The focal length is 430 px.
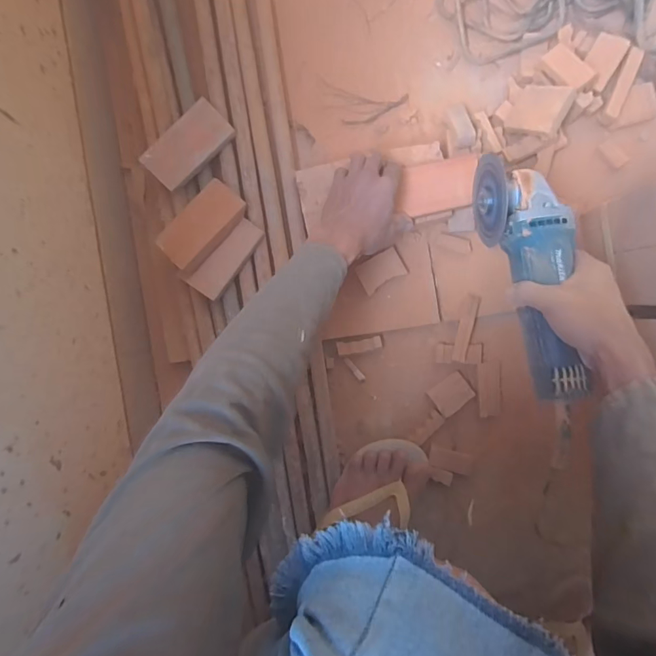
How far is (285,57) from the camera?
595 millimetres

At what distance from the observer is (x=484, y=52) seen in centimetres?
58.4

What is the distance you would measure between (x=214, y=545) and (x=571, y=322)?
36.0 centimetres

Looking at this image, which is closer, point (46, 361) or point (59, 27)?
point (46, 361)

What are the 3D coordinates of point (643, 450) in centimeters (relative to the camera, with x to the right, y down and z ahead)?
(25.9, 10.0, 35.1)

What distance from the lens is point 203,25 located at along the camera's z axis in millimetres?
574

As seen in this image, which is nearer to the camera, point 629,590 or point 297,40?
point 629,590

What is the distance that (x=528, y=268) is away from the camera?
44.6cm

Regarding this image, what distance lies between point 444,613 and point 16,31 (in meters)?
0.63

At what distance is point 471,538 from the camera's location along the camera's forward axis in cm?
61.7

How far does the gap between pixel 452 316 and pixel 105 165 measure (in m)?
0.52

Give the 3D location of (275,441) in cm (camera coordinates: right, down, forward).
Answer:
(-4.4, 9.7, 36.3)

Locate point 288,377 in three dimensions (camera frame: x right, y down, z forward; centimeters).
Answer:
(-3.4, 4.2, 36.3)

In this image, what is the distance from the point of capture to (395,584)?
219mm

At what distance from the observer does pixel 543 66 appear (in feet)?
1.75

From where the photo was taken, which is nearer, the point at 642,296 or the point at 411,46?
the point at 642,296

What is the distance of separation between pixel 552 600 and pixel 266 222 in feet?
2.09

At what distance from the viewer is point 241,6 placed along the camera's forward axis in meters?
0.58

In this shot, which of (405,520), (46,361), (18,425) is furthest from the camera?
(405,520)

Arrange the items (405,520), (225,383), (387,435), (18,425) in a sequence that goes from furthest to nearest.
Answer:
(387,435) → (405,520) → (18,425) → (225,383)

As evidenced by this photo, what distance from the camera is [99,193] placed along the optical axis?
1.823 feet

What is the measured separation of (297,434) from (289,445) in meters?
0.02

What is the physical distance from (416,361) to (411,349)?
0.02m
